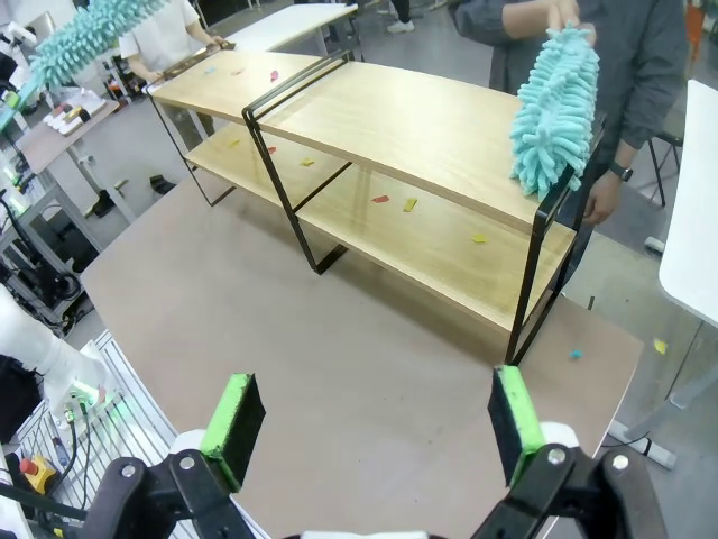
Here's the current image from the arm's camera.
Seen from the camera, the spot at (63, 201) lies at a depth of 178.2cm.
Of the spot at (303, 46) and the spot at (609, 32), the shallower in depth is the spot at (609, 32).
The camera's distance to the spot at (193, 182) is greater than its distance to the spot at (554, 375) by 51.6cm.
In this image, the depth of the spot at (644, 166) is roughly 184.0cm.
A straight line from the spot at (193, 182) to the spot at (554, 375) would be 103.2cm long.
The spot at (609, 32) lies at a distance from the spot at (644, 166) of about 181.6cm.
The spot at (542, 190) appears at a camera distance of 33.5cm.
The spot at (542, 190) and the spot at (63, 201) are 232.7cm apart.
